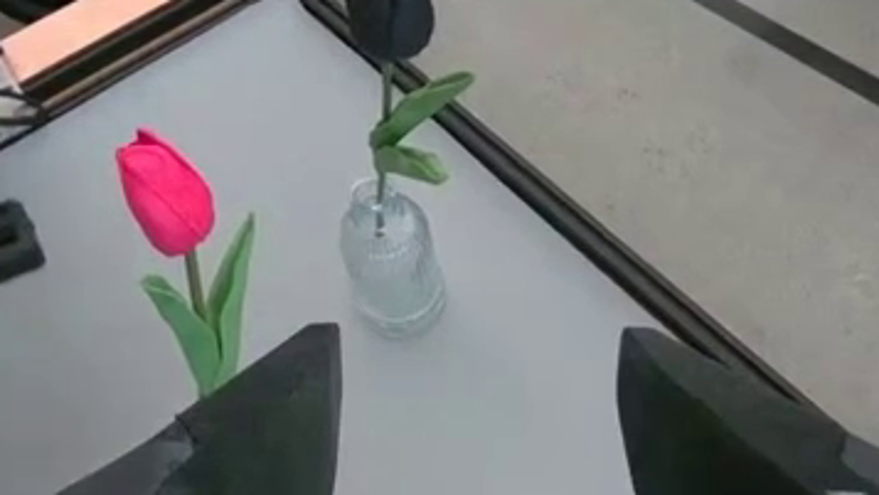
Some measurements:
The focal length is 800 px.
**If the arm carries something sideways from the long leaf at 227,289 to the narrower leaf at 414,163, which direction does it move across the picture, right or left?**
right

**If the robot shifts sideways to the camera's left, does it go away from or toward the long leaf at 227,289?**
toward

